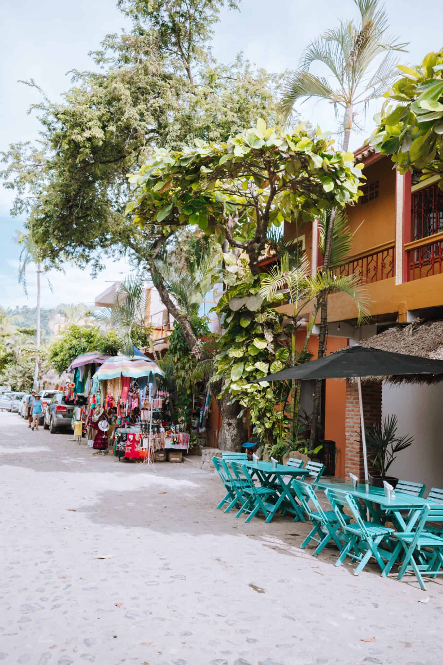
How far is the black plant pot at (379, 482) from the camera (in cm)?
684.8
